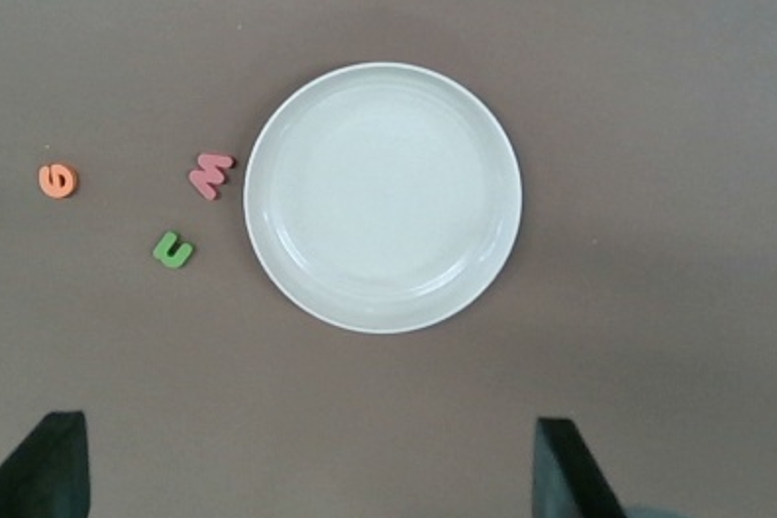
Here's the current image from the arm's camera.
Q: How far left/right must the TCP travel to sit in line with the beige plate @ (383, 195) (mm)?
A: 26 millimetres right
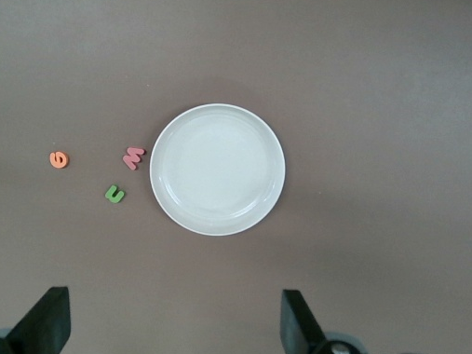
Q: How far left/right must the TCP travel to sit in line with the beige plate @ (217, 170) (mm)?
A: 37 millimetres right
